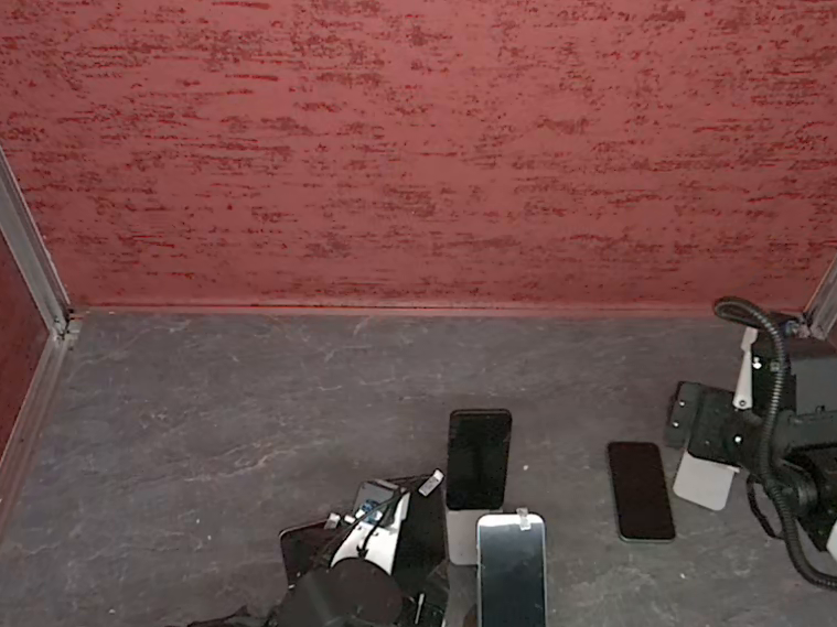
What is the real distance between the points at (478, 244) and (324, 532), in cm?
59.3
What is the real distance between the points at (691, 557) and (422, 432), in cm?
38.0
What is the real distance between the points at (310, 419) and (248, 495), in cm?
14.2
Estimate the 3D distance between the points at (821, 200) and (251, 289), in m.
0.83
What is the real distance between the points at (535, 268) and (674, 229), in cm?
20.3
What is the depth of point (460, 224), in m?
1.13
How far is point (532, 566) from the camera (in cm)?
85.2
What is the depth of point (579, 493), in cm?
103.7
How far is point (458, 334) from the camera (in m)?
1.22
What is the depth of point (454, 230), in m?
1.14
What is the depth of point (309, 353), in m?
1.19
